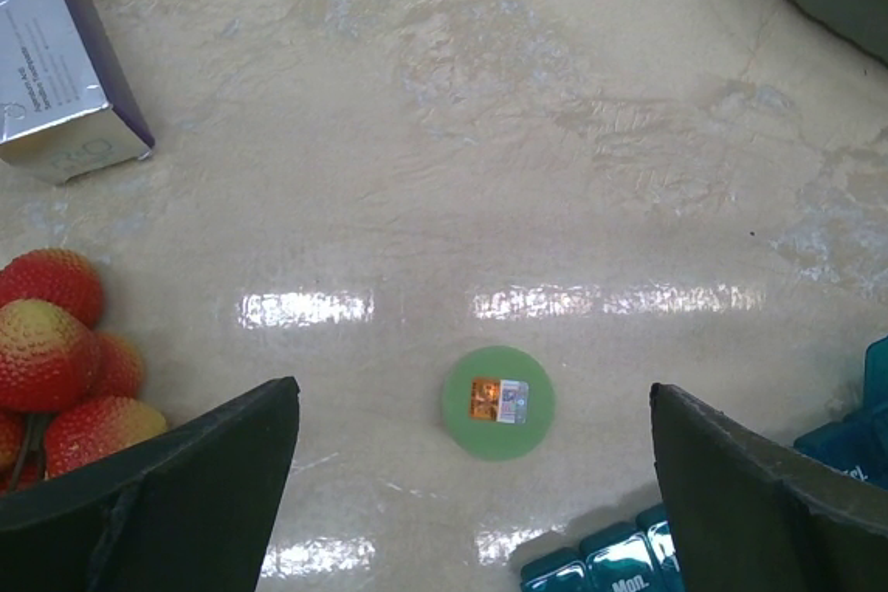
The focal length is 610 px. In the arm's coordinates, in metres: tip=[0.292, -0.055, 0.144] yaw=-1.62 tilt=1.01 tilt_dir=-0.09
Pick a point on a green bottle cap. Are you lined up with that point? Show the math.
Green bottle cap: pixel (498, 397)
Spot straight below the gripper: (463, 398)
Offset right in the image ≈ 0.015 m
Offset up in the image ≈ 0.001 m
Image right, in the arm's axes = (cos(yaw), sin(yaw)) = (cos(-1.62), sin(-1.62)) = (-0.049, -0.999)
Image up, in the arm's axes = (-sin(yaw), cos(yaw)) = (0.999, -0.049)
Move = offset right × image right + offset up × image up = 0.015 × (-0.049, -0.999) + 0.001 × (0.999, -0.049) = (0.000, -0.015) m
New position = tip + move = (0.292, -0.055) + (0.000, -0.015) = (0.292, -0.070) m
Distance to move = √(0.000² + (-0.015)²) = 0.015 m
Lined up (within 0.02 m)? 0.015 < 0.02, so yes
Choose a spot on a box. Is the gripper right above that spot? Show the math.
Box: pixel (70, 115)
Spot straight below the gripper: (463, 398)
Offset right in the image ≈ -0.155 m
Offset up in the image ≈ 0.109 m
Image right, in the arm's axes = (cos(yaw), sin(yaw)) = (cos(-1.62), sin(-1.62)) = (-0.049, -0.999)
Image up, in the arm's axes = (-sin(yaw), cos(yaw)) = (0.999, -0.049)
Move = offset right × image right + offset up × image up = -0.155 × (-0.049, -0.999) + 0.109 × (0.999, -0.049) = (0.116, 0.150) m
New position = tip + move = (0.292, -0.055) + (0.116, 0.150) = (0.408, 0.095) m
Distance to move = √(0.116² + 0.150²) = 0.190 m
Lined up (within 0.02 m)? 0.190 ≥ 0.02, so no
